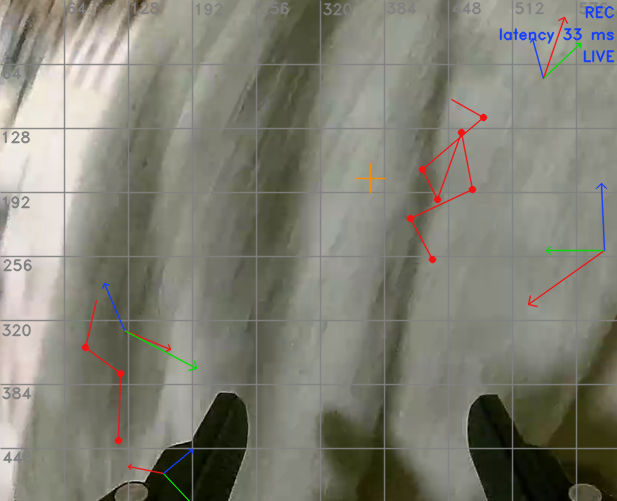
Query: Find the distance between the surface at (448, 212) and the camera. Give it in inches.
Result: 5.8
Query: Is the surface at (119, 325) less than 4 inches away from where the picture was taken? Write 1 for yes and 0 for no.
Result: 0
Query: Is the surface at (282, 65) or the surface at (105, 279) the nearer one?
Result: surface at (282, 65)
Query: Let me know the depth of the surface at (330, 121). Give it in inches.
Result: 6.2
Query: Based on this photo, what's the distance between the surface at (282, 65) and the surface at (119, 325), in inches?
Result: 5.0
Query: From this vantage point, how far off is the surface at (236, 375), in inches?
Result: 6.8
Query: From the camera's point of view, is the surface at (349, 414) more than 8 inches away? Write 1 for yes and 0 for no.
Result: 0
